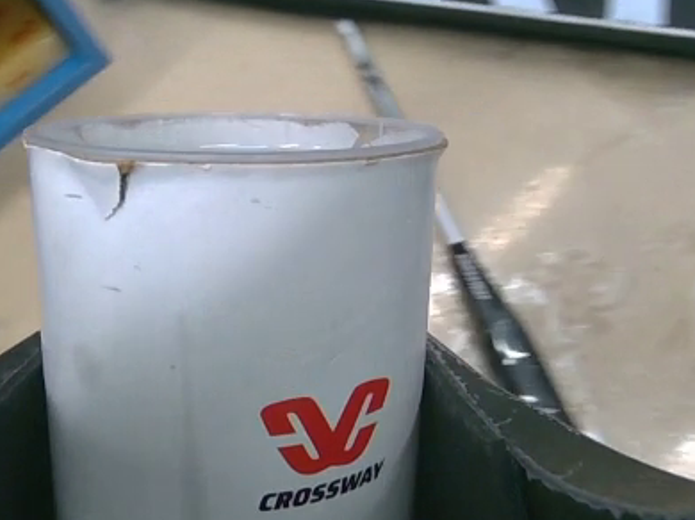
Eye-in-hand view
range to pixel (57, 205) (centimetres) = 8.9
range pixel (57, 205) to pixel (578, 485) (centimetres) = 7.0
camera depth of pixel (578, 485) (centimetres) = 7.3
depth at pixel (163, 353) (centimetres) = 8.7
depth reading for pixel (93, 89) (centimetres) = 43.3
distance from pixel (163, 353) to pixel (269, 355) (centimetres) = 1.4
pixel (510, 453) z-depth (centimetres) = 8.4
